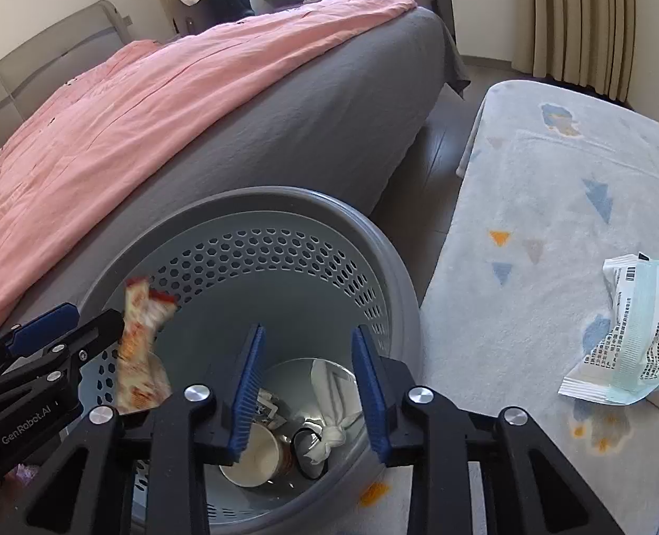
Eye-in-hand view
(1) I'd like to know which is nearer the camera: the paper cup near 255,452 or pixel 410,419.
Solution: Pixel 410,419.
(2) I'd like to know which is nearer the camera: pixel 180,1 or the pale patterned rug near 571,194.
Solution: The pale patterned rug near 571,194.
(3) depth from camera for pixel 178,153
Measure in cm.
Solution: About 31.4 centimetres.
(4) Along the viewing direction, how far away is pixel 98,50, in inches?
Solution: About 52.9 inches.
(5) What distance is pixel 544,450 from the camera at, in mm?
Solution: About 52 millimetres.
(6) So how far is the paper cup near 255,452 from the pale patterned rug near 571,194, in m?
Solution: About 0.382 metres.
